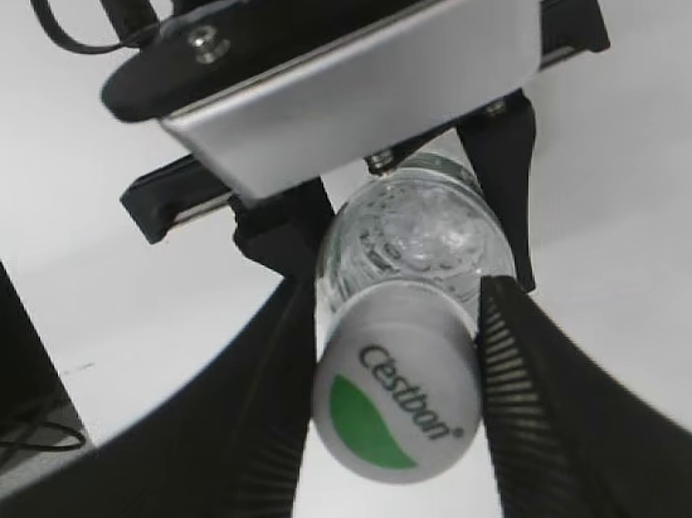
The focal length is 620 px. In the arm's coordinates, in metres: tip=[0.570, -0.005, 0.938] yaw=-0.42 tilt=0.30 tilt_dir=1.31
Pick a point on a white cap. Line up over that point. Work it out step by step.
White cap: at (396, 397)
Where the gripper would land: (400, 322)
Error right in the picture: about -0.001 m
Error up in the picture: about -0.008 m
Picture right, in the arm's axes = (cos(yaw), sin(yaw)) = (cos(-0.42), sin(-0.42)) = (0.913, -0.408)
Picture up, in the arm's axes = (-sin(yaw), cos(yaw)) = (0.408, 0.913)
Move = error right * picture right + error up * picture up = -0.001 * (0.913, -0.408) + (-0.008) * (0.408, 0.913) = (-0.004, -0.007) m
Target = tip + move = (0.570, -0.005) + (-0.004, -0.007) = (0.566, -0.012) m
Length of the move = sqrt((-0.004)^2 + (-0.007)^2) = 0.008 m
Lined up before the move (within 0.02 m)? 0.008 < 0.02, so yes
